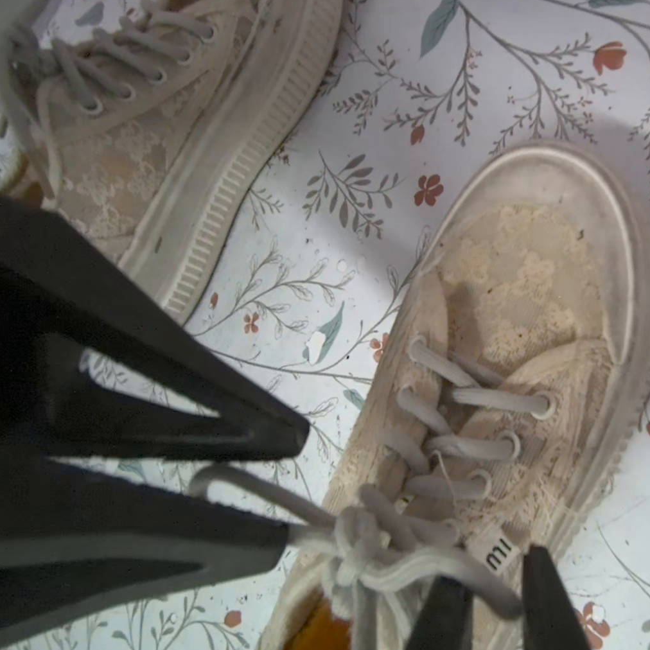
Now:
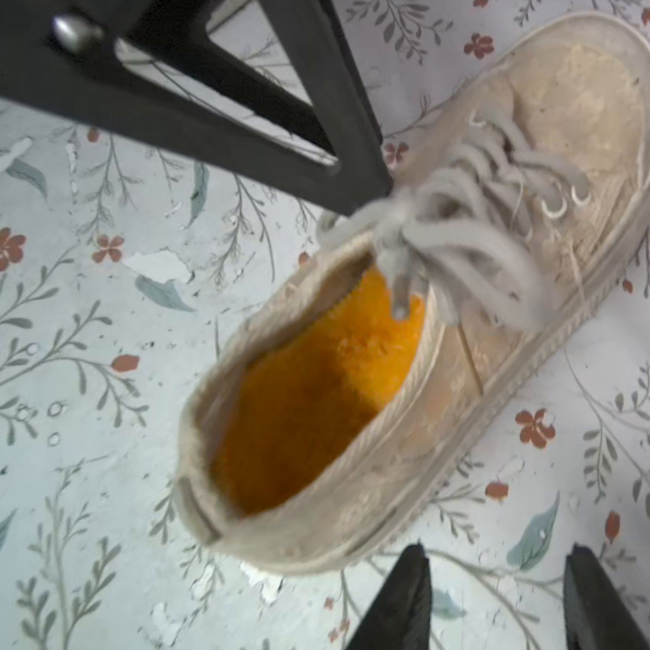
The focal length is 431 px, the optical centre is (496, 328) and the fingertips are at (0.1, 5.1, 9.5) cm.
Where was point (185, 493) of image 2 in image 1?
out of view
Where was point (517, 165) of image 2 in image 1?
[455, 419]
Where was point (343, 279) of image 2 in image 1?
[306, 614]
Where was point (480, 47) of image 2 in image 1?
[429, 191]
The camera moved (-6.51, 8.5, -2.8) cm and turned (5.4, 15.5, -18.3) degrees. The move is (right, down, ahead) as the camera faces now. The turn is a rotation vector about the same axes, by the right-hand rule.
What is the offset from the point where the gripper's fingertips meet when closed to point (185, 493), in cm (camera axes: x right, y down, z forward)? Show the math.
Same point in image 1: out of view, so can't triangulate
Depth by eye ~ 9.9 cm
Right of the camera ~ -7.2 cm
Down from the camera ~ 3.5 cm
From the fingertips = (right, down, depth) - fingertips = (-7.2, 3.5, 9.9) - (0.1, 5.1, 9.5) = (-7.3, -1.6, 0.4) cm
Between the fingers? no
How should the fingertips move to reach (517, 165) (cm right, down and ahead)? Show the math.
Same point in image 1: (455, 419)
Lens distortion: small
Without the rotation = (455, 419) rotated by (-5.4, -15.5, 18.3) degrees = (293, 431)
Parallax in y = 431 - 165 = 266 px
Pixels from centre = 431 - 328 = 103 px
Depth = (focal length * move down - pixels from centre * move ahead) / parallax = (431 * 8.5 - 103 * (-2.8)) / 266 = (3663.5 - (-288.4)) / 266 = 3951.9 / 266 = 14.9 cm
Right of the camera ~ 0.7 cm
Down from the camera ~ -5.2 cm
From the fingertips = (right, down, depth) - fingertips = (0.7, -5.2, 14.9) - (0.1, 5.1, 9.5) = (0.6, -10.3, 5.4) cm
Between the fingers? no
